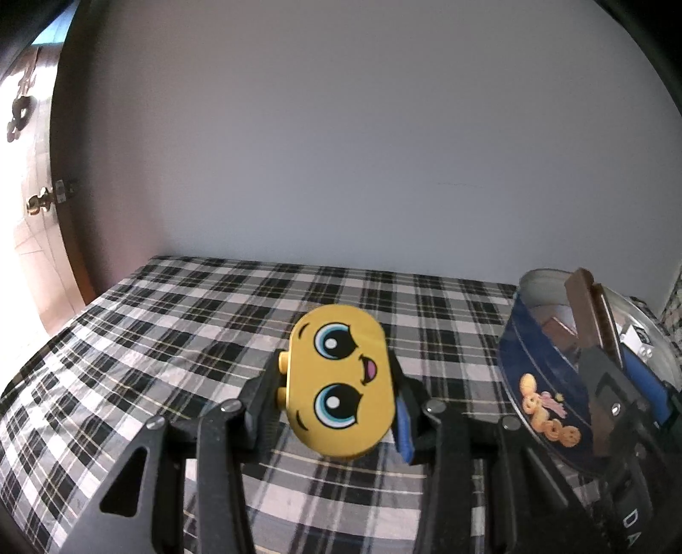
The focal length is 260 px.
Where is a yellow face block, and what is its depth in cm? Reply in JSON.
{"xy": [339, 385], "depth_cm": 8.7}
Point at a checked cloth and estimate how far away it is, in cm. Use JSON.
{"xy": [171, 343], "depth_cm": 23.8}
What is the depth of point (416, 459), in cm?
6.3
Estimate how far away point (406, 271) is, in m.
0.38
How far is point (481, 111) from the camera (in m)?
0.24
